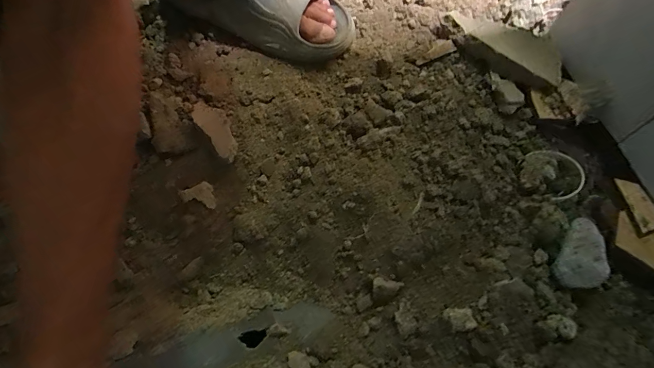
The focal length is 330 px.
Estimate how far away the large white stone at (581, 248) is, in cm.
35.0
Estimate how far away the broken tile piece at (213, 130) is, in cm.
37.5
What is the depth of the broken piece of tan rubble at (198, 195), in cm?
37.1
